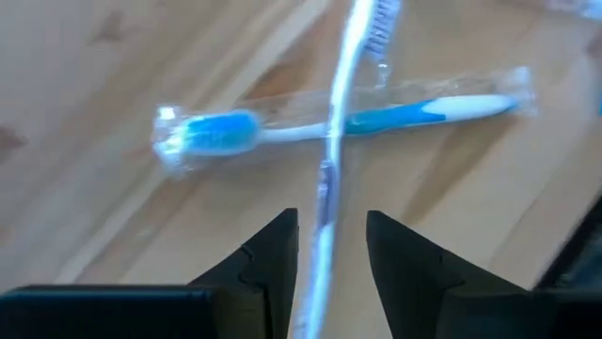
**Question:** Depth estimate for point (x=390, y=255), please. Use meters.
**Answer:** 0.077 m

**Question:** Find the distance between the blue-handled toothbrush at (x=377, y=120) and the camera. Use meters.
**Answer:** 0.146 m

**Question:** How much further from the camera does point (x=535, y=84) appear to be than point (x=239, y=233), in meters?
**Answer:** 0.044 m

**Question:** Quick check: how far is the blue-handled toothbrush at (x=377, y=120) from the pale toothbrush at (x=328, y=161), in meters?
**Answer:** 0.031 m

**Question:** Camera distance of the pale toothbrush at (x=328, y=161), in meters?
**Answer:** 0.146 m

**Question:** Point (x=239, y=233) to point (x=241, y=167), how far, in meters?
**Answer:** 0.030 m

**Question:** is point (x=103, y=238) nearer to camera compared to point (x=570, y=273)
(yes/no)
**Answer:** yes

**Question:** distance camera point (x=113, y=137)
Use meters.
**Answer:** 0.116 m

